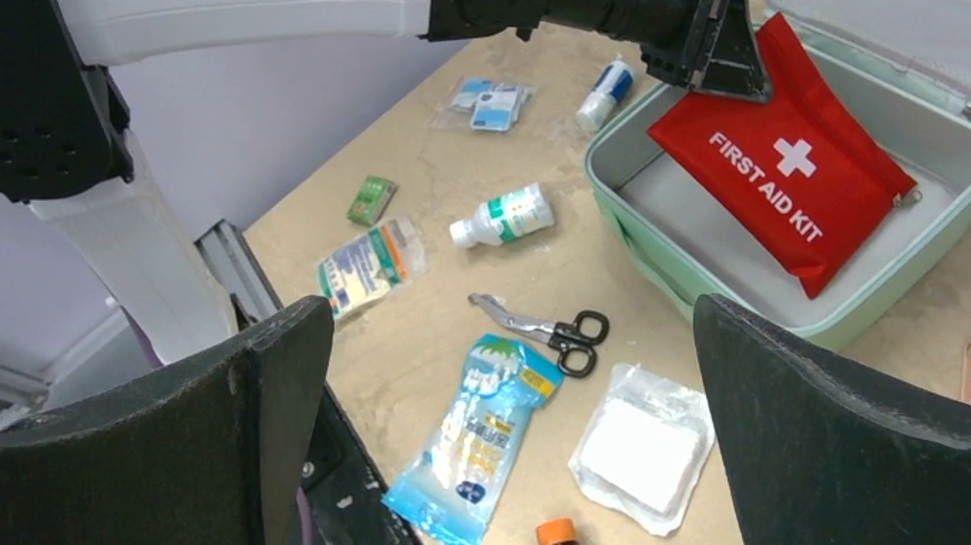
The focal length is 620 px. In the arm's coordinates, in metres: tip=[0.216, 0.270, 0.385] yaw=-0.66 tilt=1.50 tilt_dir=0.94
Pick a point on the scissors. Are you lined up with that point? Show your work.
Scissors: pixel (544, 325)
Going straight down, the gripper lands at: (689, 540)
Offset right in the picture ≈ -0.102 m
Offset up in the picture ≈ 0.185 m
Picture right, in the arm's axes = (cos(yaw), sin(yaw)) = (cos(-0.66), sin(-0.66)) = (0.790, -0.613)
Picture up, in the arm's axes = (-sin(yaw), cos(yaw)) = (0.613, 0.790)
Move = offset right × picture right + offset up × picture up = -0.102 × (0.790, -0.613) + 0.185 × (0.613, 0.790) = (0.033, 0.209) m
Goal = tip + move = (0.216, 0.270) + (0.033, 0.209) = (0.249, 0.479) m
Length of the move = √(0.033² + 0.209²) = 0.212 m
Lined up (within 0.02 m)? 0.212 ≥ 0.02, so no
